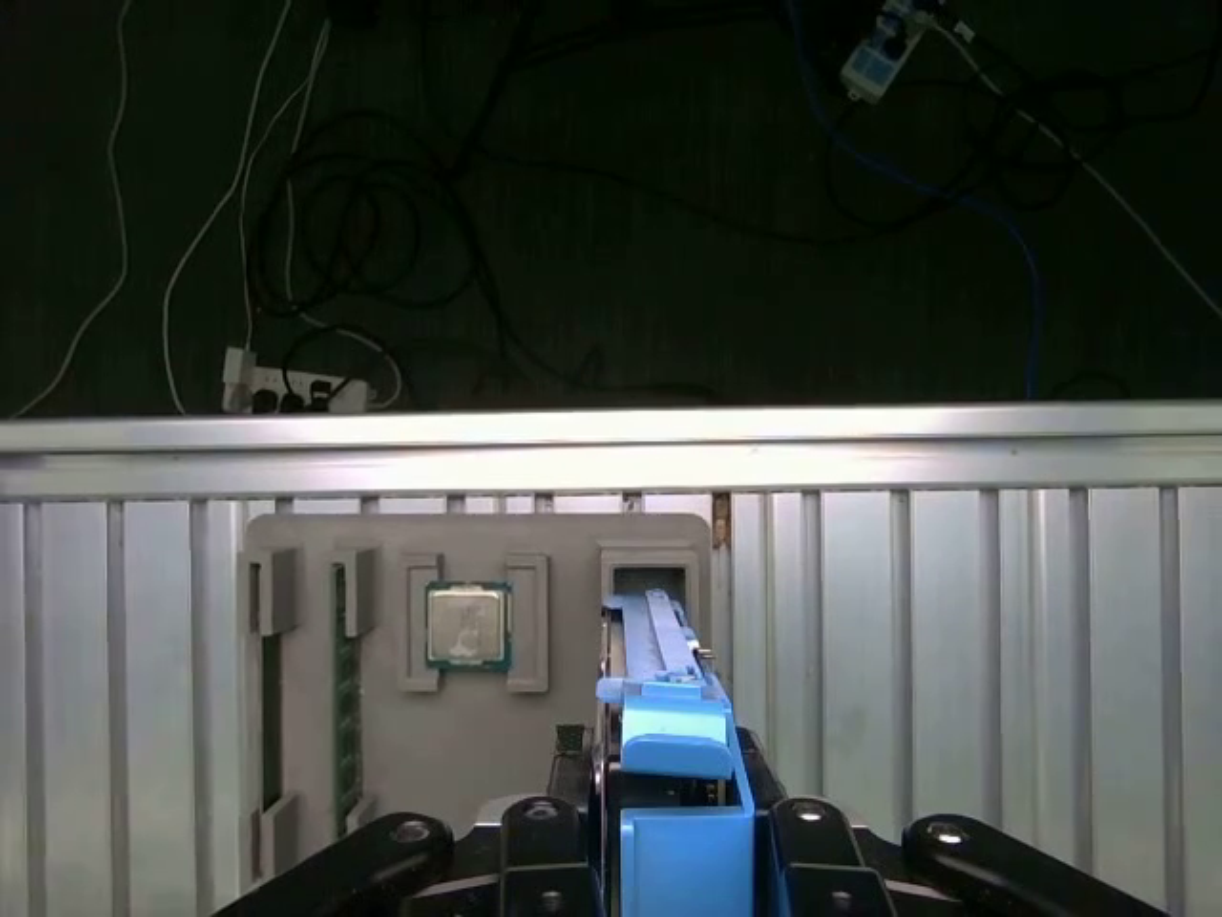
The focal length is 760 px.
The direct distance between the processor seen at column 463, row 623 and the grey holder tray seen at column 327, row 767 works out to 4 inches.
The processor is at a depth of 13 inches.
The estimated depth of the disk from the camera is 5 inches.
